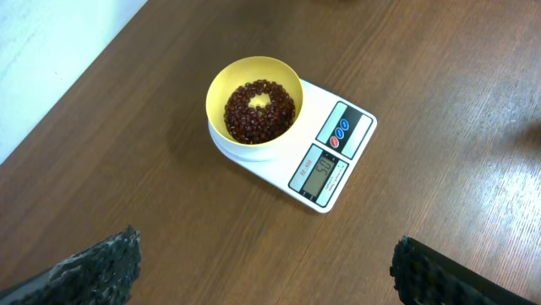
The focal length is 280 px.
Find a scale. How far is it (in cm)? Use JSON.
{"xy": [308, 170], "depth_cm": 35.9}
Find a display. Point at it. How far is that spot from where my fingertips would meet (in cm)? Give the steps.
Where the fingertips would meet: at (268, 250), depth ≈ 9.5 cm
Display: at (313, 186), depth ≈ 35.3 cm
Forward = object depth - fingertip depth = 35.3 - 9.5 = 25.8 cm
Right of the fingertips ≈ 5.5 cm
Down from the fingertips ≈ 1.0 cm
Distance = √(forward² + right² + down²) = √(25.8² + 5.5² + 1.0²) = 26.4 cm
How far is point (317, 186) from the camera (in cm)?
35.3
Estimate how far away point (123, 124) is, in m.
0.44
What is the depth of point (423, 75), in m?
0.41
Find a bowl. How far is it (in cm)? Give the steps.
Pixel: (250, 69)
Edge pixels: (207, 108), (302, 98)
Span in the image = √((302 - 207)² + (108 - 98)²) = 96 px
True span ≈ 11.9 cm
Distance from the camera = focal length · true span / span in the image = 280 · 11.9 / 96 = 34.7 cm
